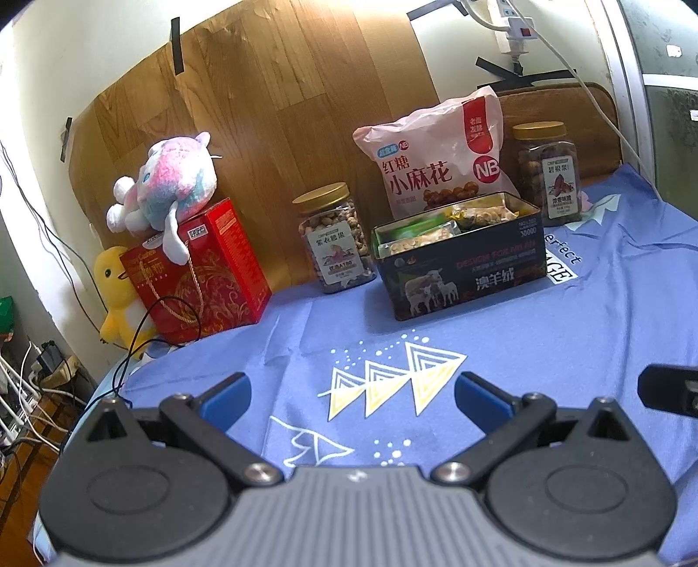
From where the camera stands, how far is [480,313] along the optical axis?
1.098 ft

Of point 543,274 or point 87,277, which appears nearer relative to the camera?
point 543,274

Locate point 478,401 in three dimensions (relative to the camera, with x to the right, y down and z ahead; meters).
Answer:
(0.046, 0.039, 0.113)

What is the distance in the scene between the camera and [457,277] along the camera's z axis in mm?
351

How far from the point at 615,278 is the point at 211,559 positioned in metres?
0.39

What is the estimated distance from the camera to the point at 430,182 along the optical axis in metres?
0.45

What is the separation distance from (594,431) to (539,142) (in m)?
0.47

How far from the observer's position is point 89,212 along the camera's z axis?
51.2cm

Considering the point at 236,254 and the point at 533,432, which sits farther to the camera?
the point at 236,254

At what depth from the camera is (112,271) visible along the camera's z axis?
18.20 inches

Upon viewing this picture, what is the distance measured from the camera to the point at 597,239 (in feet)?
1.17

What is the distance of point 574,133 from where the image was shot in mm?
441

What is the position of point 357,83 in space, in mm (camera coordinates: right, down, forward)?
(2, -346, 435)

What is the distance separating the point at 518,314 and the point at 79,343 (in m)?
0.87

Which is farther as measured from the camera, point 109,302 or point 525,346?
point 109,302

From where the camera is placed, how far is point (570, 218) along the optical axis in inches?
17.10

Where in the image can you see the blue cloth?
(589, 313)

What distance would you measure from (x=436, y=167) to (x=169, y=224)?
0.39 meters
